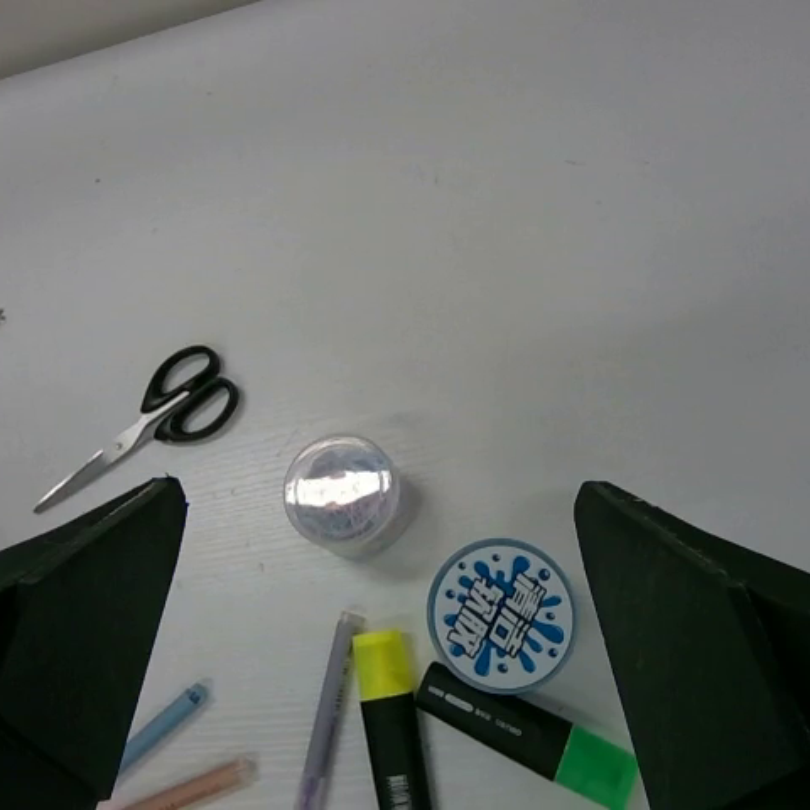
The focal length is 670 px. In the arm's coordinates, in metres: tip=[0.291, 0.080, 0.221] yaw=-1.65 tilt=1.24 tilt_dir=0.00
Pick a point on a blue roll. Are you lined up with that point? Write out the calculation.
Blue roll: pixel (500, 615)
Where the gripper would land if lowered straight down: (465, 578)
Offset right in the image ~ 0.014 m
Offset up in the image ~ -0.015 m
Image right, in the arm's axes = (cos(yaw), sin(yaw)) = (cos(-1.65), sin(-1.65)) = (-0.079, -0.997)
Image up, in the arm's axes = (-sin(yaw), cos(yaw)) = (0.997, -0.079)
Move = offset right * image right + offset up * image up = 0.014 * (-0.079, -0.997) + (-0.015) * (0.997, -0.079) = (-0.016, -0.013) m
Goal = tip + move = (0.291, 0.080) + (-0.016, -0.013) = (0.275, 0.067) m
Distance to move = sqrt((-0.016)**2 + (-0.013)**2) = 0.021 m
Lined up (within 0.02 m)? 0.021 >= 0.02, so no
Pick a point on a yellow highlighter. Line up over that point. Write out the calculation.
Yellow highlighter: pixel (390, 718)
Where the gripper would land if lowered straight down: (465, 578)
Offset right in the image ~ -0.046 m
Offset up in the image ~ -0.059 m
Image right, in the arm's axes = (cos(yaw), sin(yaw)) = (cos(-1.65), sin(-1.65)) = (-0.079, -0.997)
Image up, in the arm's axes = (-sin(yaw), cos(yaw)) = (0.997, -0.079)
Move = offset right * image right + offset up * image up = -0.046 * (-0.079, -0.997) + (-0.059) * (0.997, -0.079) = (-0.055, 0.051) m
Goal = tip + move = (0.291, 0.080) + (-0.055, 0.051) = (0.236, 0.131) m
Distance to move = sqrt((-0.055)**2 + 0.051**2) = 0.075 m
Lined up already (within 0.02 m)? 0.075 >= 0.02, so no
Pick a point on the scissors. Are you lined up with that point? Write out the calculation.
Scissors: pixel (162, 414)
Where the gripper would land if lowered straight down: (465, 578)
Offset right in the image ~ -0.198 m
Offset up in the image ~ 0.119 m
Image right, in the arm's axes = (cos(yaw), sin(yaw)) = (cos(-1.65), sin(-1.65)) = (-0.079, -0.997)
Image up, in the arm's axes = (-sin(yaw), cos(yaw)) = (0.997, -0.079)
Move = offset right * image right + offset up * image up = -0.198 * (-0.079, -0.997) + 0.119 * (0.997, -0.079) = (0.134, 0.188) m
Goal = tip + move = (0.291, 0.080) + (0.134, 0.188) = (0.425, 0.268) m
Distance to move = sqrt(0.134**2 + 0.188**2) = 0.231 m
Lined up (within 0.02 m)? 0.231 >= 0.02, so no
